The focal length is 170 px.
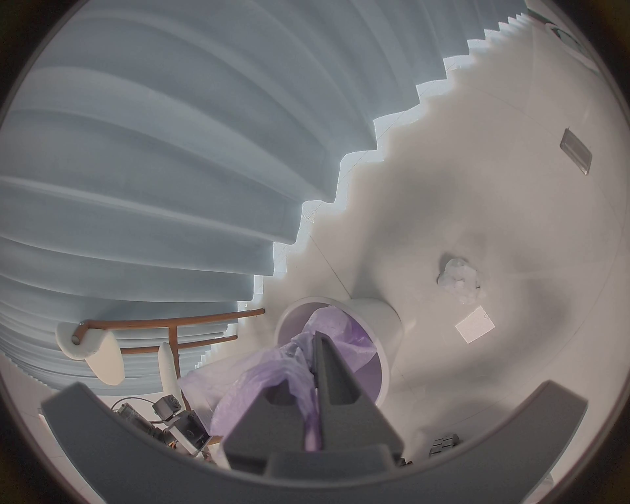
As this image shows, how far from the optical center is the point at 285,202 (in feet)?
1.778

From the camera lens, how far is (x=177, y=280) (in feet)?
1.660

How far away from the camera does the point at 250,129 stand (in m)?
0.273

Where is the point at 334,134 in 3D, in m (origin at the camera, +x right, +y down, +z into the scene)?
(0.060, -0.343, 0.428)

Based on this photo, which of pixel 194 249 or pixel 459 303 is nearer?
pixel 459 303

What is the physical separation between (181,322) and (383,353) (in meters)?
0.604

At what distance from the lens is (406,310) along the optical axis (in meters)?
0.378

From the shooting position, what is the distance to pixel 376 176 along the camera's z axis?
18.76 inches

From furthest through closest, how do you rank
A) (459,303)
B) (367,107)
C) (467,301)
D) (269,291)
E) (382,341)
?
(269,291) → (367,107) → (459,303) → (467,301) → (382,341)

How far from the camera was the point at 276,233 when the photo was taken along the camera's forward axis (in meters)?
0.529

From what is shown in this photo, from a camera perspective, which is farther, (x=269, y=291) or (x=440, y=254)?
(x=269, y=291)

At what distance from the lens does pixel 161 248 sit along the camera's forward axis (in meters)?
0.369

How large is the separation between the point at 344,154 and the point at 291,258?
0.426 m

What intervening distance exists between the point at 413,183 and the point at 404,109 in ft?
0.839

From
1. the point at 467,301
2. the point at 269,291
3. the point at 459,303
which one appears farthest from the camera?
the point at 269,291

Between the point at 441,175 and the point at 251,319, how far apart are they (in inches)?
36.96

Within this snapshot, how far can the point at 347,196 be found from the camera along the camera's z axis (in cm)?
53.8

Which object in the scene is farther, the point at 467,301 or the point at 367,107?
the point at 367,107

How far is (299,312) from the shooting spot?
303mm

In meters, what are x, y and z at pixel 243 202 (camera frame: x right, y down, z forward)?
(-0.191, -0.137, 0.432)

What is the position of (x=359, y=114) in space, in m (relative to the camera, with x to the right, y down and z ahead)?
(0.115, -0.349, 0.345)

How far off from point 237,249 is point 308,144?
0.404 m

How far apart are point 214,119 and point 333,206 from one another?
42.9cm
